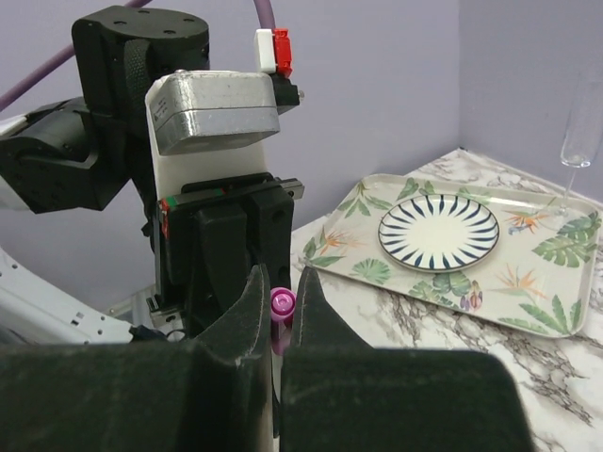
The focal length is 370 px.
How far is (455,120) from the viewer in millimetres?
906

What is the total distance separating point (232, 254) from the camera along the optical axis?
17.2cm

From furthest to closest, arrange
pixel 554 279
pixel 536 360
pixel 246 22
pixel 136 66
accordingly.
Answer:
pixel 246 22, pixel 554 279, pixel 536 360, pixel 136 66

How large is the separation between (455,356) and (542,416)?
48.4 centimetres

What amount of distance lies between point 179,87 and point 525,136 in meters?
0.794

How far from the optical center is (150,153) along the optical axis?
209mm

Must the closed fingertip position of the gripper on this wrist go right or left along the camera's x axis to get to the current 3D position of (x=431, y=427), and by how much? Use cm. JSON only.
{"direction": "right", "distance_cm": 1.6}

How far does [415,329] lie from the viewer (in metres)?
0.516

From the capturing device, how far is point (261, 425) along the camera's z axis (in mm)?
65

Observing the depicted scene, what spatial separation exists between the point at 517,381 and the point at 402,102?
23.49 inches

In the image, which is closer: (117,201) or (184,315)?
(184,315)

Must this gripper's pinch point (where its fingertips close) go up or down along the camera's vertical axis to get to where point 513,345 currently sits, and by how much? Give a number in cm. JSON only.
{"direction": "down", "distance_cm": 12.9}

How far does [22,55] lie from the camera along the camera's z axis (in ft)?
1.635

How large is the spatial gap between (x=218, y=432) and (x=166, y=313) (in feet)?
0.575

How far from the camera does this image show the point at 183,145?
0.140 metres

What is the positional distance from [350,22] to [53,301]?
0.645 metres

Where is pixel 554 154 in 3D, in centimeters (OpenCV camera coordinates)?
(47.6, -13.9, 69.5)

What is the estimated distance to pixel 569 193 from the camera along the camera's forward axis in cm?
62.8

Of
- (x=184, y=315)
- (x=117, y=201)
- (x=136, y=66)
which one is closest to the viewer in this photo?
(x=136, y=66)

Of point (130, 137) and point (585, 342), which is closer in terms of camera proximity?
point (130, 137)

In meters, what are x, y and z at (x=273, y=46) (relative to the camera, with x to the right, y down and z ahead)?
(-0.012, -0.072, 0.146)

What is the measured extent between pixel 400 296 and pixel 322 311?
0.494 metres

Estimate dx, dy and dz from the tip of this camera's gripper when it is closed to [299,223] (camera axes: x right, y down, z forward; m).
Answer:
(-0.005, -0.030, 0.703)

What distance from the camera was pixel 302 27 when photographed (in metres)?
0.642

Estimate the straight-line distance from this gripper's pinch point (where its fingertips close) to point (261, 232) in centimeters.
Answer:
3.8

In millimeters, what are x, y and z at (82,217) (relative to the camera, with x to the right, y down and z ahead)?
(-393, -19, 651)

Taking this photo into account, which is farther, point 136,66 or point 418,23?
point 418,23
